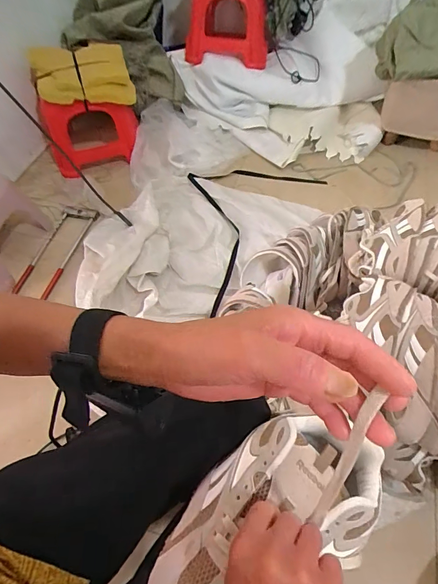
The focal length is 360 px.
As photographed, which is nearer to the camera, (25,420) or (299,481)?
(299,481)

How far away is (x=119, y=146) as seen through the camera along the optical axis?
1.219 metres

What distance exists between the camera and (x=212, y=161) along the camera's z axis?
48.04 inches

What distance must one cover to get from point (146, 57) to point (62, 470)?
137.6 centimetres

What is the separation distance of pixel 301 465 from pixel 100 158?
1.178 meters

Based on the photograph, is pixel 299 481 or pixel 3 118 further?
pixel 3 118

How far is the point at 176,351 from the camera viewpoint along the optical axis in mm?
198

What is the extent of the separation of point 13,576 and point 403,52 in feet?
4.673

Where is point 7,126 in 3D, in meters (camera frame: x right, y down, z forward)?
(-0.619, -0.484, 1.062)

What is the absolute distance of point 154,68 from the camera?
1.301 meters

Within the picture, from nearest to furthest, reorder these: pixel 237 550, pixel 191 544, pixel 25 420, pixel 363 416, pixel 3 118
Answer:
pixel 363 416 → pixel 237 550 → pixel 191 544 → pixel 25 420 → pixel 3 118

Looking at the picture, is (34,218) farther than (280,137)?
No

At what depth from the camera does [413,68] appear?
3.360 feet

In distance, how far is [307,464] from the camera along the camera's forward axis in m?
0.329

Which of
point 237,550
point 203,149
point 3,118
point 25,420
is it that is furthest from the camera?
point 203,149

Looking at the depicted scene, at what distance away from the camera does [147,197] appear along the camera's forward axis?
1074 millimetres

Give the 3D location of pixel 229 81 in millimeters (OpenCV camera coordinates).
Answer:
(39, -761, 1314)

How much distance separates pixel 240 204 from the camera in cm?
112.7

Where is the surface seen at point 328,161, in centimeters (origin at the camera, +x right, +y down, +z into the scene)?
(37.8, -45.3, 125.8)

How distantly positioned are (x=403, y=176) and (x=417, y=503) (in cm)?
92.4

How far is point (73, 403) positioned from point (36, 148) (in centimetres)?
122.5

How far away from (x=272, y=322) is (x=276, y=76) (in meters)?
1.413

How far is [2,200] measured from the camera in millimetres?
969
